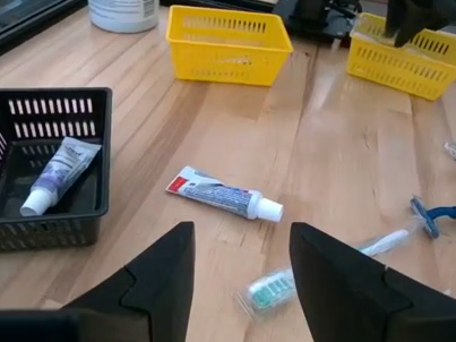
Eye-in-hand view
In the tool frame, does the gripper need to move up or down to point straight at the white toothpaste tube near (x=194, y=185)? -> Down
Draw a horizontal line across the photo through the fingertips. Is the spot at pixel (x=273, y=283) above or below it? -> Below
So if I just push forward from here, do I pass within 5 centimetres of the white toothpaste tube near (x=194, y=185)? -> No
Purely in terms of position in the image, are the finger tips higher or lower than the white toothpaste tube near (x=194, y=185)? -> Lower
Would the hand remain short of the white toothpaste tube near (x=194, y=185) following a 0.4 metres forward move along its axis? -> No
